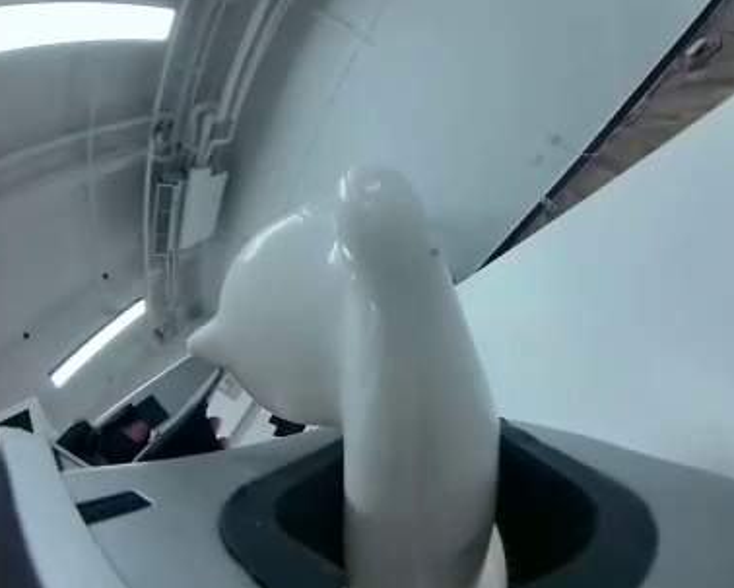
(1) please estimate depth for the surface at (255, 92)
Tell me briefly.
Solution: The range from the camera to the surface at (255, 92) is 251.7 centimetres.
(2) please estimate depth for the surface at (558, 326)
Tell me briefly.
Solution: The range from the camera to the surface at (558, 326) is 25.4 centimetres.
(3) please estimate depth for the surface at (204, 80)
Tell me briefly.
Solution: The range from the camera to the surface at (204, 80) is 224.2 centimetres.
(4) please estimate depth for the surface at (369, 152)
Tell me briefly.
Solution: The range from the camera to the surface at (369, 152) is 247.5 centimetres.
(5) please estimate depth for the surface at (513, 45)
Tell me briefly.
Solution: The range from the camera to the surface at (513, 45) is 158.3 centimetres.
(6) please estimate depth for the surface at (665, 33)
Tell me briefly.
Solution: The range from the camera to the surface at (665, 33) is 99.7 centimetres.
